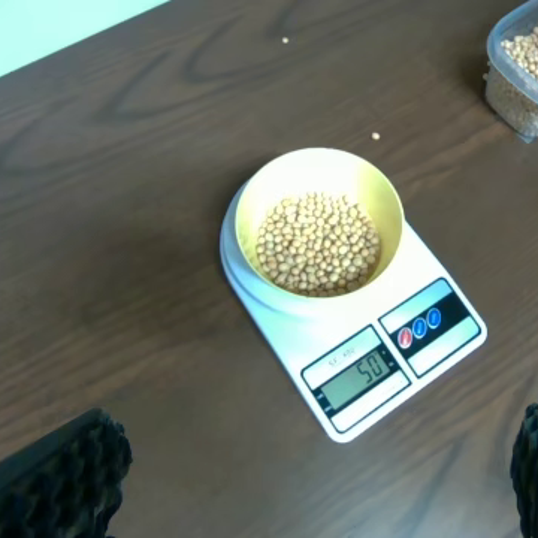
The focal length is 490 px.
How far should the hand move laterally to line up with the white scale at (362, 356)? Give it in inches.
right 1.1 inches
Determine if the end effector, advanced 6 inches along its pointing direction, would still be short of the pale yellow bowl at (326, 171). Reply YES or NO.
YES
